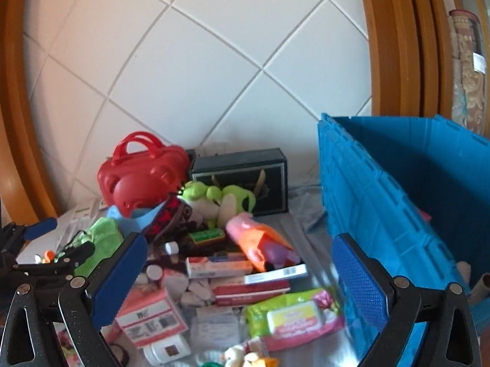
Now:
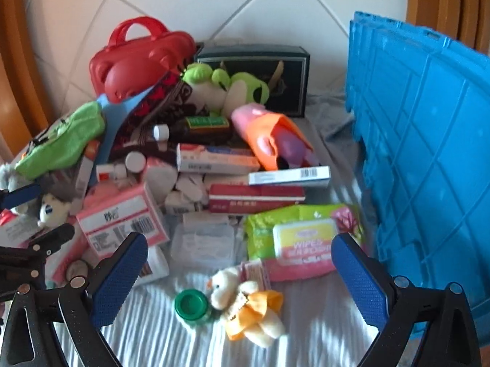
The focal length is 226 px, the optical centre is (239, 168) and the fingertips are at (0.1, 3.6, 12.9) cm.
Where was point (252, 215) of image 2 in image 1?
[250, 305]
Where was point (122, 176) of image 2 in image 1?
[144, 282]
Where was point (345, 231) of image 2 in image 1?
[324, 308]
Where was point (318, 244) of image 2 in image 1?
[302, 321]
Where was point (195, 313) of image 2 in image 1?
out of view
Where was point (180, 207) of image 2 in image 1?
[193, 304]
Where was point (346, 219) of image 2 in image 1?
[324, 299]
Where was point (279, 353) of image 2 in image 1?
out of view
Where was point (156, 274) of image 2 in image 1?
[182, 353]
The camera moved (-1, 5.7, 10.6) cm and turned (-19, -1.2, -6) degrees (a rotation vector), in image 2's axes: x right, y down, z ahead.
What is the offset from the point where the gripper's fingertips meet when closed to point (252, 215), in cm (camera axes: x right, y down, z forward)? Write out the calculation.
Same point in image 1: (250, 305)
Lens distortion: too large to triangulate
Depth ≈ 31.9 cm
Right of the camera ≈ 1.9 cm
Down from the camera ≈ 6.8 cm
Offset = (right, down, depth) - fingertips = (1.9, 6.8, 31.9) - (0.1, 3.6, 12.9) = (1.8, 3.2, 19.0) cm
Is that point where the fingertips would close? no
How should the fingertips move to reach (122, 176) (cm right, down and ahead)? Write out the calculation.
Same point in image 1: (144, 282)
Lens distortion: too large to triangulate
Depth ≈ 31.4 cm
Right of the camera ≈ -18.0 cm
Down from the camera ≈ 1.3 cm
Offset = (right, down, depth) - fingertips = (-18.0, 1.3, 31.4) - (0.1, 3.6, 12.9) = (-18.1, -2.3, 18.5) cm
Is that point where the fingertips would close? no
